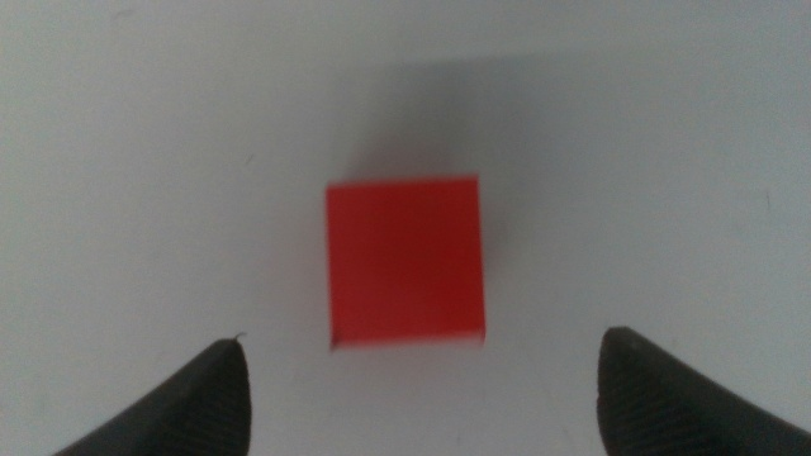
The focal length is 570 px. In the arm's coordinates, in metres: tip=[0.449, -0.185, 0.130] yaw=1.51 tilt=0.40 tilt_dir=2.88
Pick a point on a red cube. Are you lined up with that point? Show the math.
Red cube: at (403, 232)
Going straight down, the gripper lands at: (408, 325)
Error right in the image ≈ -0.001 m
Error up in the image ≈ 0.028 m
Image right, in the arm's axes = (cos(yaw), sin(yaw)) = (cos(1.51), sin(1.51)) = (0.061, 0.998)
Image up, in the arm's axes = (-sin(yaw), cos(yaw)) = (-0.998, 0.061)
Move = error right × image right + error up × image up = -0.001 × (0.061, 0.998) + 0.028 × (-0.998, 0.061) = (-0.028, 0.001) m
New position = tip + move = (0.449, -0.185) + (-0.028, 0.001) = (0.421, -0.184) m
Length of the move = √((-0.028)² + 0.001²) = 0.028 m
Lined up (within 0.02 m)? 0.028 ≥ 0.02, so no
